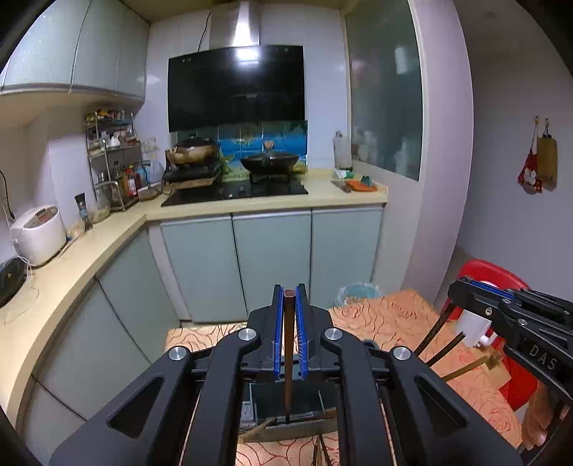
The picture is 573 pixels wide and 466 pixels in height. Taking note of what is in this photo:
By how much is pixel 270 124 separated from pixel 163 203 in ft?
2.719

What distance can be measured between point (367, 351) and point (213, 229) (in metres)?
0.994

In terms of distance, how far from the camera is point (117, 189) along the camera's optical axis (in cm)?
90.7

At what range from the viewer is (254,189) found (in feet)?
3.752

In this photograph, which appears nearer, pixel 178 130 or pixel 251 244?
pixel 251 244

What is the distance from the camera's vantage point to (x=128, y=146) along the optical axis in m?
1.017

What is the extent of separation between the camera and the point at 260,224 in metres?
1.009

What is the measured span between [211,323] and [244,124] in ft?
4.218

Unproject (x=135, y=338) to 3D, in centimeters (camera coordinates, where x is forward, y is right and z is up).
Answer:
(69.2, -62.9, -42.0)

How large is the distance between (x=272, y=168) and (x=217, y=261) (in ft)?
1.772

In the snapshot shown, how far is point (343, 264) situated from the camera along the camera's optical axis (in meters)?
1.169

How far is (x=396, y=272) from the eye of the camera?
0.981m

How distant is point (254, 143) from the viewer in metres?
1.352

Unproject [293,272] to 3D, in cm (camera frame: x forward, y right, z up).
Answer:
(115.1, 3.9, -18.1)

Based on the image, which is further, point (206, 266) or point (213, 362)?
point (206, 266)

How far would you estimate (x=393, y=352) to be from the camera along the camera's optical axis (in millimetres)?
67

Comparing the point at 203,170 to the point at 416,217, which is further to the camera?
the point at 203,170
